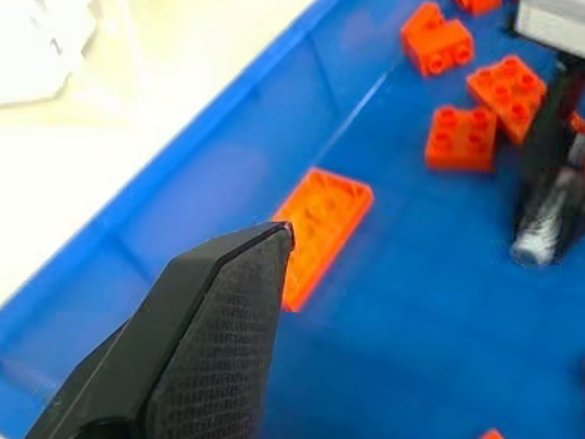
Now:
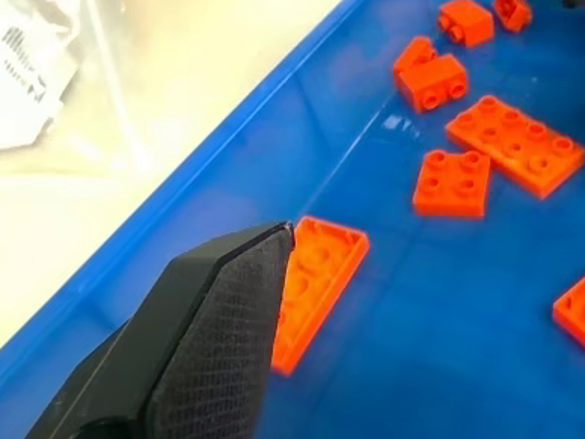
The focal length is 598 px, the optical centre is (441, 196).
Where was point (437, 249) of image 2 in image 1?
[438, 203]
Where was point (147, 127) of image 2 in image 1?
[163, 83]
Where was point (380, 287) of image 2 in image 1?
[383, 236]
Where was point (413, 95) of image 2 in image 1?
[420, 59]
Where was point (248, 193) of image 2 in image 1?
[260, 144]
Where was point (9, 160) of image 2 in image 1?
[33, 111]
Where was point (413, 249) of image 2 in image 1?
[415, 203]
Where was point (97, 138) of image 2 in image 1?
[116, 91]
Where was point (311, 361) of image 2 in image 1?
[316, 301]
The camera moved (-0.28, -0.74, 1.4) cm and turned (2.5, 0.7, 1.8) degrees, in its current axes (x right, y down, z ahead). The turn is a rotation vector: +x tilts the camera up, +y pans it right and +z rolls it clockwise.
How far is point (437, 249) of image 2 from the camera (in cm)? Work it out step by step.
Same point in image 1: (438, 203)
Lens distortion: small
Corrected for the turn = (438, 203) rotated by (-2.5, -0.7, -1.8) degrees = (431, 229)
Shift in y = 229 - 249 = -20 px
Pixels from centre = 229 - 196 = 33 px
Depth = (focal length * move down - pixels from centre * move ahead) / shift = (598 * (-0.74) - 33 * 1.4) / (-20) = (-442.52 - 46.2) / (-20) = -488.72 / (-20) = 24.4 cm
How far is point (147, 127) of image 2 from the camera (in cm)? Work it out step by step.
Same point in image 1: (163, 83)
Lens distortion: small
Corrected for the turn = (163, 83) rotated by (-2.5, -0.7, -1.8) degrees = (153, 118)
Shift in y = 118 - 127 = -9 px, too small to triangulate
Depth by eye: about 32.9 cm
